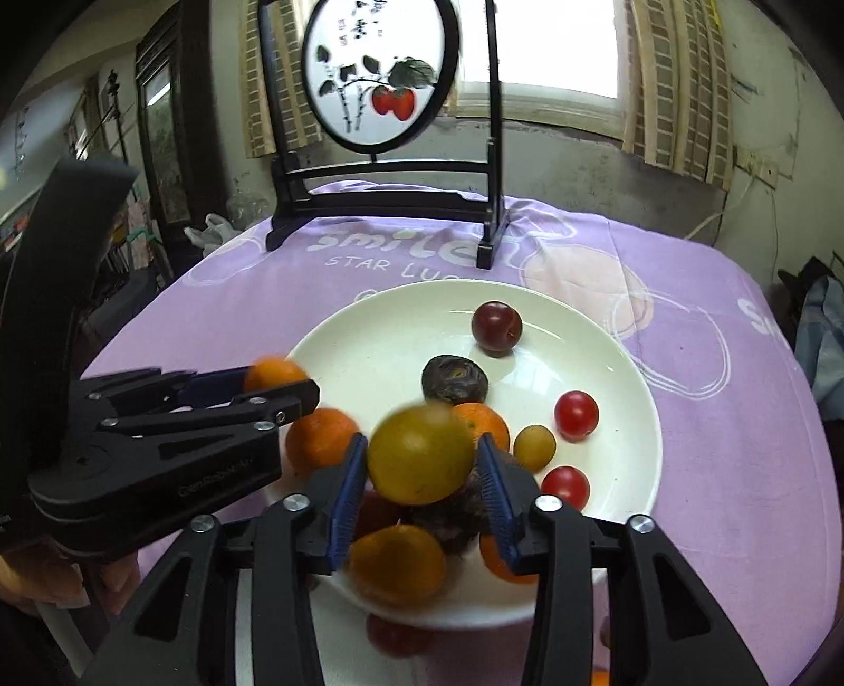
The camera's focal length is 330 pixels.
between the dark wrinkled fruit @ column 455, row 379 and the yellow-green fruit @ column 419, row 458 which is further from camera That's the dark wrinkled fruit.
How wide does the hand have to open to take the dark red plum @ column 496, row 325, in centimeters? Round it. 4 centimeters, roughly.
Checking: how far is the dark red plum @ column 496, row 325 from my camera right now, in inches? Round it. Looks like 9 inches.
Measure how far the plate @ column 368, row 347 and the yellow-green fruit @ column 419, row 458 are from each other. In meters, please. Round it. Around 0.17 meters.
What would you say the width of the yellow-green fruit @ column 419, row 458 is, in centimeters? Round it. roughly 4 centimeters
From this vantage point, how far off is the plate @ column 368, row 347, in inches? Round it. I'd say 10 inches.
